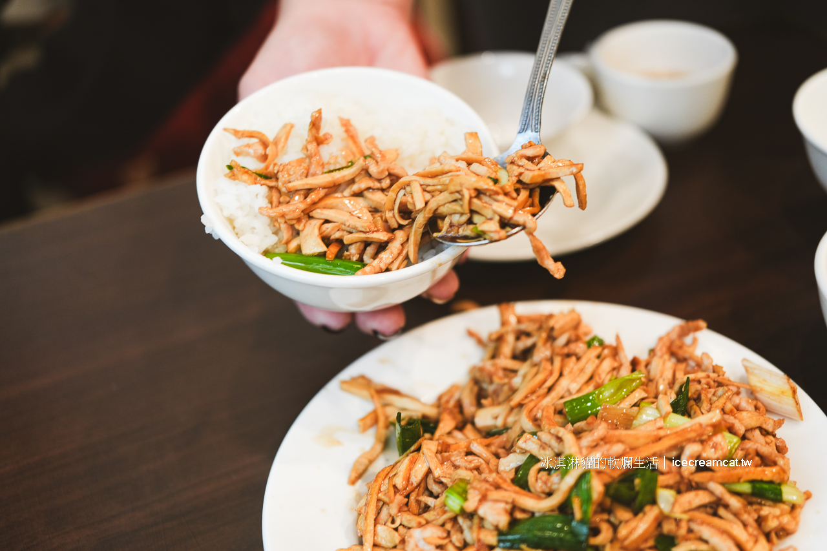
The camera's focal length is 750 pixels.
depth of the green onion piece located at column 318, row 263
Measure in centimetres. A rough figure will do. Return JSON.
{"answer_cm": 32}

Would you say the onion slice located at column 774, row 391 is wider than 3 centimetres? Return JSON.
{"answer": false}

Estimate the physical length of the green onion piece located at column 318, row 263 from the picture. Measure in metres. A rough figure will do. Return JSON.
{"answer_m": 0.04}

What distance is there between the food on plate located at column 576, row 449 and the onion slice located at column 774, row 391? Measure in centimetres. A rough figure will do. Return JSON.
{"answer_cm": 9}

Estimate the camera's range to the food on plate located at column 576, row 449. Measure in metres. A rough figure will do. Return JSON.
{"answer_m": 0.29}

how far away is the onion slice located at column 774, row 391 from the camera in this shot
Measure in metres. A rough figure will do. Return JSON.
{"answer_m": 0.31}

